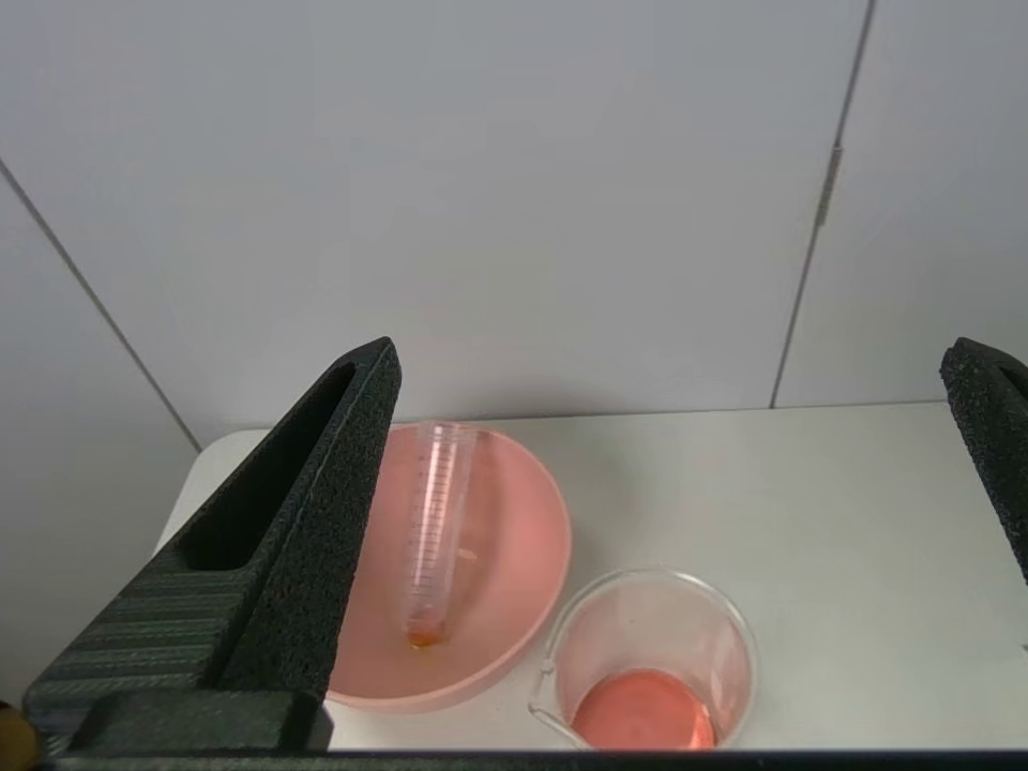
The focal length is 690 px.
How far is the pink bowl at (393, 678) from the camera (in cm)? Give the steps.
Actual size ≈ 13.7 cm
Edge pixels: (426, 710), (495, 431)
Apparent size = √((495 - 426)² + (710 - 431)²) = 287 px
Depth = focal length · actual size / apparent size = 690 · 13.7 / 287 = 32.9 cm
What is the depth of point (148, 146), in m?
0.32
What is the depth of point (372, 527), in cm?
38.9
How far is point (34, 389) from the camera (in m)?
0.42
